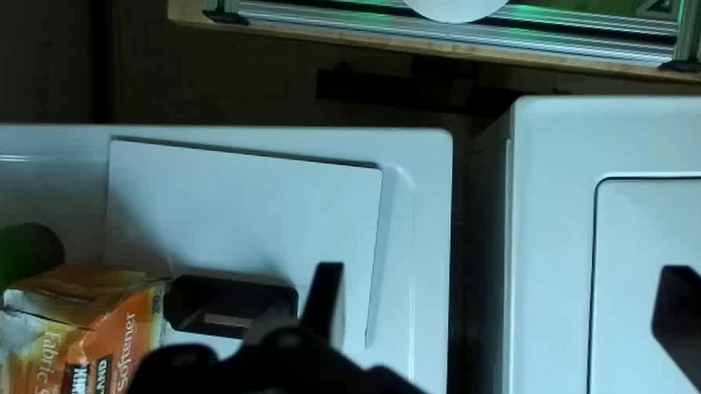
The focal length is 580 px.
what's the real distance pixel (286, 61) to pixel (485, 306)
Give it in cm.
108 cm.
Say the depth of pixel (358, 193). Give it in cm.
63 cm.
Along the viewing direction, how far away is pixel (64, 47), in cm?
154 cm.
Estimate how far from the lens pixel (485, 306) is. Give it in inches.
28 in.
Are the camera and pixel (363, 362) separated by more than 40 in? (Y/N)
N.
